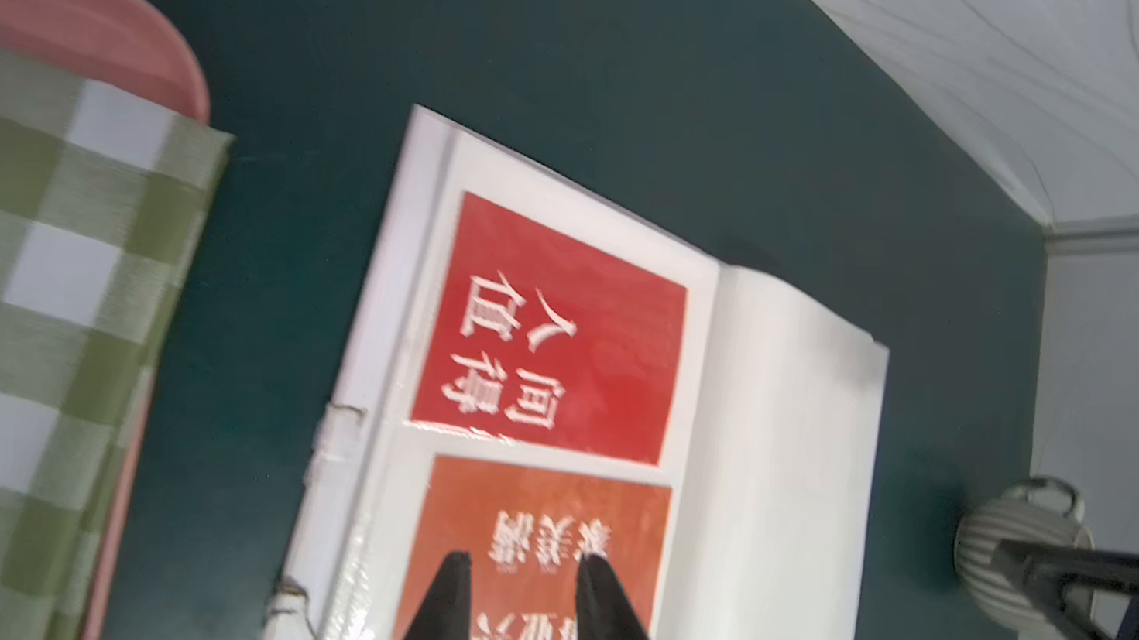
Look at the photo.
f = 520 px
In this photo, of the pink tray and the red card, the more distant one is the red card.
Edge to edge, the red card spans ninety-one millimetres.
